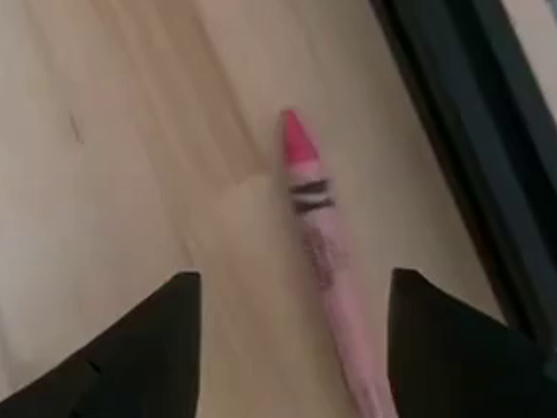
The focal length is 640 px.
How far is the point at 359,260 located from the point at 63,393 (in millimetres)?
99

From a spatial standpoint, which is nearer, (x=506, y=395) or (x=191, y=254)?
(x=506, y=395)

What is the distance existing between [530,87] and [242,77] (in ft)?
0.21

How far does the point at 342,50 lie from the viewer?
0.16m

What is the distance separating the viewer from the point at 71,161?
14.9 centimetres

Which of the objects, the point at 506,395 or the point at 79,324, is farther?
the point at 79,324

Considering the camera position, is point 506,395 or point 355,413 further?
point 355,413

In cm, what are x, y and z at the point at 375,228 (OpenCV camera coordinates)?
(2.3, 0.5, 15.5)

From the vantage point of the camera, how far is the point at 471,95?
14.3 cm

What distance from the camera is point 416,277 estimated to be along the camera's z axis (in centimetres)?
10.6

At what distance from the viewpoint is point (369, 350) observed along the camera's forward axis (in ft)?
0.50

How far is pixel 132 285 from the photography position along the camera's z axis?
0.15 metres

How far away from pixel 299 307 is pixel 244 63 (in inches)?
2.36

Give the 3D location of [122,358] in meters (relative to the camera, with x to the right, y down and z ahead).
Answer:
(-0.018, 0.017, 0.071)

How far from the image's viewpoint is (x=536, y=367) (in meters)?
0.07

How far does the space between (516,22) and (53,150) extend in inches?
4.33

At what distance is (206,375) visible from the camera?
0.490ft

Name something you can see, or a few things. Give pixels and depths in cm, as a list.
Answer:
- pink crayon (334, 299): 15.1 cm
